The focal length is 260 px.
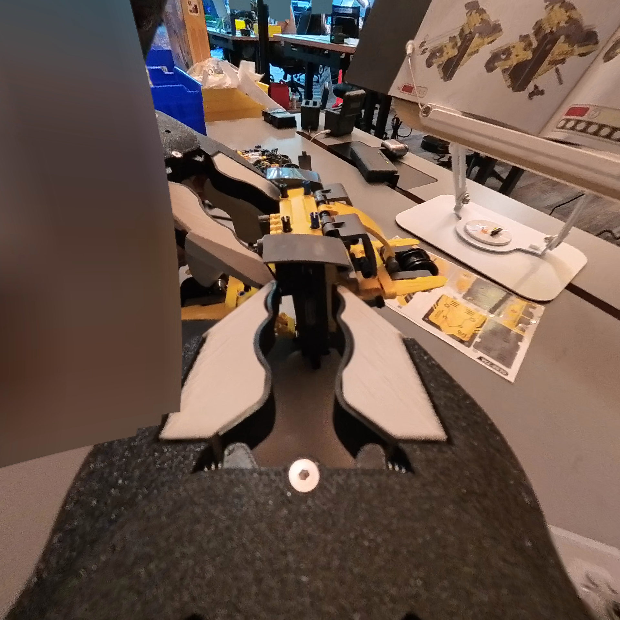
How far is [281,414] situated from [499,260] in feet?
1.110

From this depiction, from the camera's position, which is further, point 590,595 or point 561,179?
point 561,179

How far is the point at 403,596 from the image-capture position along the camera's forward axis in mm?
38

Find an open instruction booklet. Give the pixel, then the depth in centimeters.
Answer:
(503, 50), 23.5 centimeters

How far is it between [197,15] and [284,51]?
2399mm

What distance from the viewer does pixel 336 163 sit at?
0.545 metres

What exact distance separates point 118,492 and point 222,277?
155 mm

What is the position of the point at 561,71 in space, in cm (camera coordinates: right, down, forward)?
(20.6, -19.5, 21.3)

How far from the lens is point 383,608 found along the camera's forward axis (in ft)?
0.122

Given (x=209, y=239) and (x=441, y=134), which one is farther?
(x=441, y=134)

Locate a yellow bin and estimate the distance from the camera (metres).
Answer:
(231, 100), 0.729 metres

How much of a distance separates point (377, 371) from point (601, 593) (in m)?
0.163

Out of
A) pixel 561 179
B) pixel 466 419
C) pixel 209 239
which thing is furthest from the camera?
pixel 561 179

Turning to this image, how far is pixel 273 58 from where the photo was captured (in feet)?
10.903

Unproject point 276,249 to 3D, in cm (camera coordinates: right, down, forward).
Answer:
(-1.6, -2.8, 12.2)

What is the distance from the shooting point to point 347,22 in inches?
144.34

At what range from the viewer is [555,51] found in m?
0.213

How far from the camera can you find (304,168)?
494 millimetres

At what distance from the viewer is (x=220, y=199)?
0.210m
